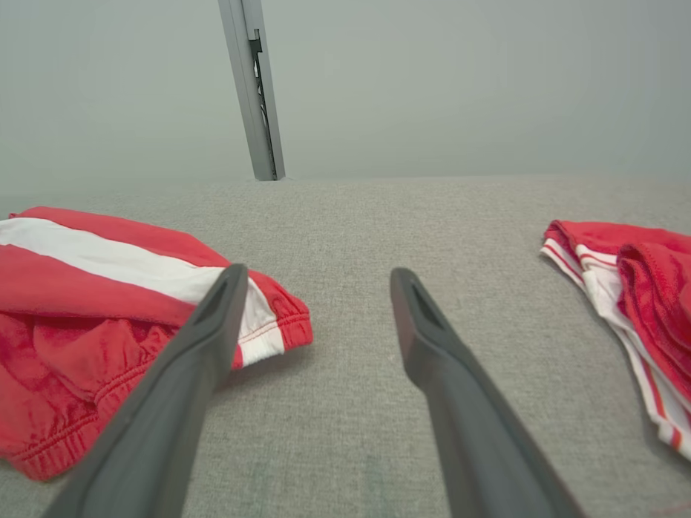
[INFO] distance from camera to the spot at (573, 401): 17.8 cm
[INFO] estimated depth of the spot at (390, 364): 19.6 cm
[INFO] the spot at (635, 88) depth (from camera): 58.4 cm
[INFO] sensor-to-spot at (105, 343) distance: 15.7 cm
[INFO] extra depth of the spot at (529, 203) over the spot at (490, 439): 28.0 cm
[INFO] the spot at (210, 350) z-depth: 7.6 cm
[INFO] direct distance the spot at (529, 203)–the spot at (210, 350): 33.8 cm
